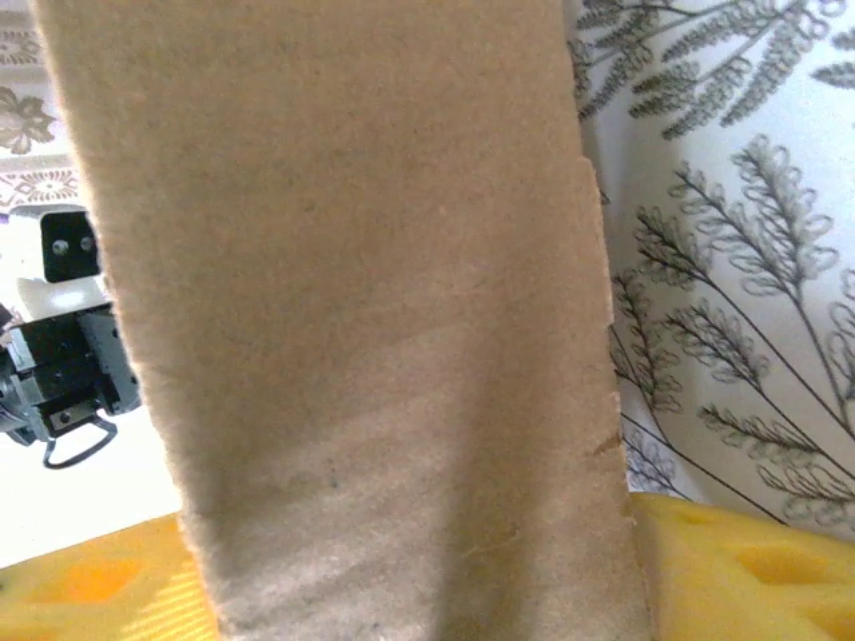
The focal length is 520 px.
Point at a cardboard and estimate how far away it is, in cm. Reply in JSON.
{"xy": [342, 194], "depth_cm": 6.5}
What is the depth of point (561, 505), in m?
0.081
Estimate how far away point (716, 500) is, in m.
0.088
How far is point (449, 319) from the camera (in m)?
0.071
